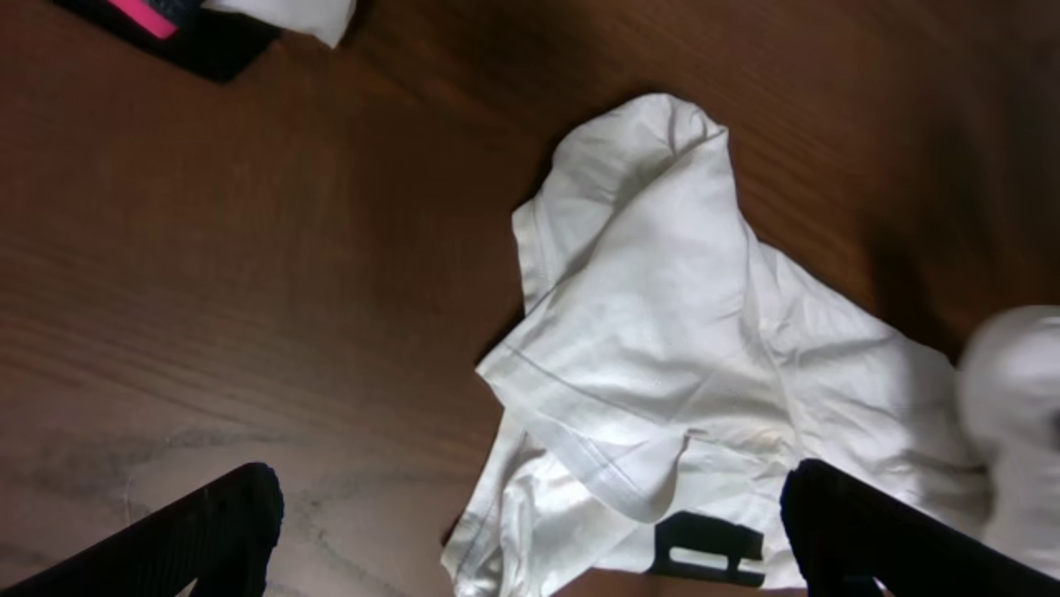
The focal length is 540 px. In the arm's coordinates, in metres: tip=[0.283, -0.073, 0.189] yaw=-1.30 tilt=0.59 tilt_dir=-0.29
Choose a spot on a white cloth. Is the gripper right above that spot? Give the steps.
White cloth: pixel (689, 370)
Spot straight below the gripper: (403, 376)
Error right in the picture ≈ 0.160 m
Error up in the picture ≈ 0.001 m
Picture right, in the arm's axes = (cos(yaw), sin(yaw)) = (cos(-1.30), sin(-1.30)) = (0.267, -0.964)
Picture up, in the arm's axes = (-sin(yaw), cos(yaw)) = (0.964, 0.267)
Move = error right · picture right + error up · picture up = 0.160 · (0.267, -0.964) + 0.001 · (0.964, 0.267) = (0.044, -0.154) m
New position = tip + move = (0.283, -0.073) + (0.044, -0.154) = (0.327, -0.227) m
Length of the move = √(0.044² + (-0.154)²) = 0.160 m
Lined up (within 0.02 m)? 0.160 ≥ 0.02, so no
